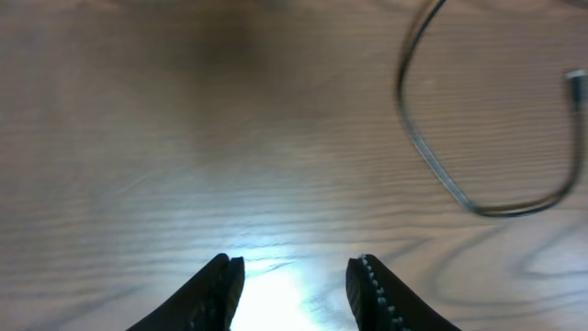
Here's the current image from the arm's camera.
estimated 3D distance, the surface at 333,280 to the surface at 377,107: 0.14 meters.
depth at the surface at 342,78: 0.22 meters.
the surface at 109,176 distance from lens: 0.19 meters.
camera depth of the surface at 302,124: 0.22 meters.
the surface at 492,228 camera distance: 0.26 meters.
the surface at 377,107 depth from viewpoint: 0.23 meters.
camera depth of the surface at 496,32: 0.24 meters.
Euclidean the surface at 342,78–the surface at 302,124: 0.05 meters.
